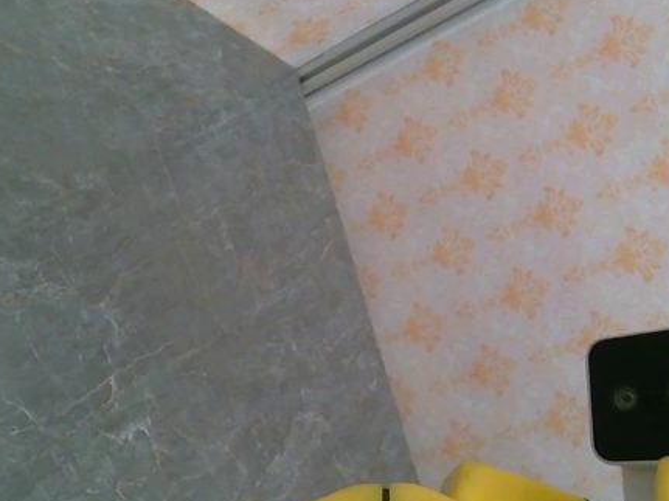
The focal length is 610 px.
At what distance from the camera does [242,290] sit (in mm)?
487

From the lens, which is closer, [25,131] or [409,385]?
[25,131]

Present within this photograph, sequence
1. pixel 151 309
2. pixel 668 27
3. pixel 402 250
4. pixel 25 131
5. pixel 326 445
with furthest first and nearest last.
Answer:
pixel 402 250, pixel 668 27, pixel 326 445, pixel 151 309, pixel 25 131

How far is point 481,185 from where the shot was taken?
0.687 m

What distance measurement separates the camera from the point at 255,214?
543 millimetres

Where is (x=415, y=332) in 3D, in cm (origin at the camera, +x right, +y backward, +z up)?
(9.5, -70.9, -9.7)

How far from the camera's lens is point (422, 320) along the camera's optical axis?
2.314 ft

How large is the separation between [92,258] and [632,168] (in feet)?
1.698

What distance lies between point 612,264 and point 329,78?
1.306ft

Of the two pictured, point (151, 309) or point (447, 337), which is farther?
point (447, 337)

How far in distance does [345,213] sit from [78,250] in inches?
17.22

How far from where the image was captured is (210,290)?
452 millimetres

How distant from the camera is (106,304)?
36.5cm

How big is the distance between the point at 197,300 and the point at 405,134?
0.391 m

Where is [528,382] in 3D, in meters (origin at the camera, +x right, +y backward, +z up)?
(0.211, -0.642, -0.143)

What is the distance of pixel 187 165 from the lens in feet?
1.593

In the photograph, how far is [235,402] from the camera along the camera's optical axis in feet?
1.402

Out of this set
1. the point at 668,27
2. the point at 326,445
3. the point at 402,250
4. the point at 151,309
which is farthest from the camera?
the point at 402,250

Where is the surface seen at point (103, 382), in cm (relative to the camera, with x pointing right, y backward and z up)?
(-12.7, -34.2, -7.3)

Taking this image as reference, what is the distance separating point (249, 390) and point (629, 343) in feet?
1.015

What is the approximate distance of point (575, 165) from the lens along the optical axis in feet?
2.098

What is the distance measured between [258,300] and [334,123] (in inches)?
13.88

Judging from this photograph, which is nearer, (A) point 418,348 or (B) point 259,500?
(B) point 259,500
